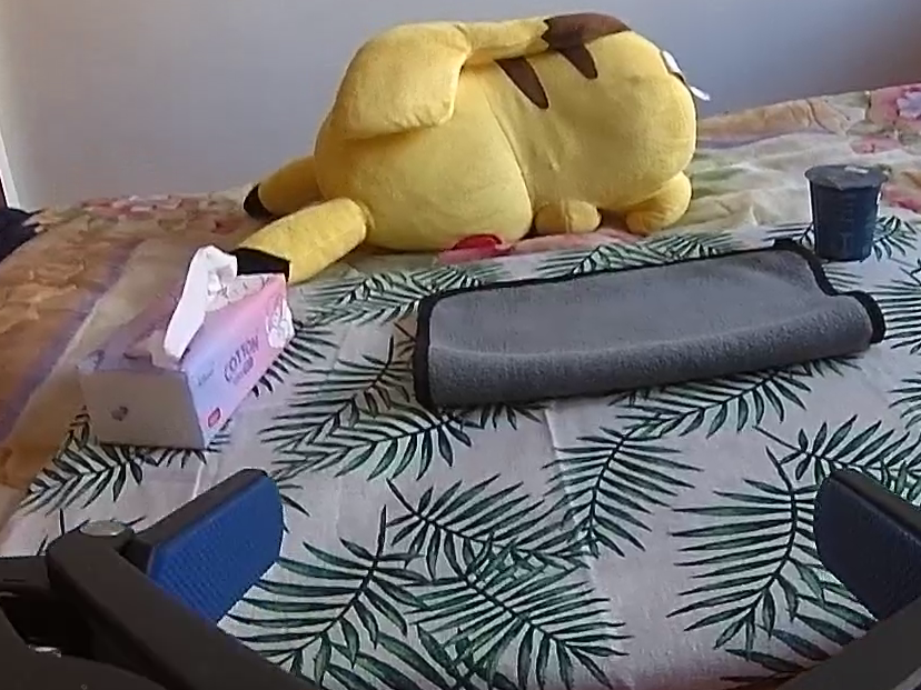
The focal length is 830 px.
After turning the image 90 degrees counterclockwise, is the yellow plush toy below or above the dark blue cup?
Below.
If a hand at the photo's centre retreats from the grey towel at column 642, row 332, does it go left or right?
Left.
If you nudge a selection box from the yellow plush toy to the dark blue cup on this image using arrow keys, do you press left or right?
Right.
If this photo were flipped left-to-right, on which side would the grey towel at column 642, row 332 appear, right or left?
Left.
